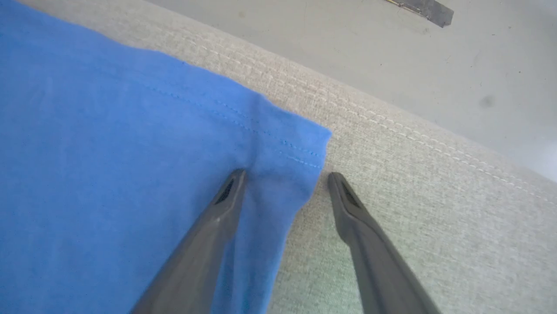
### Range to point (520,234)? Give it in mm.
123

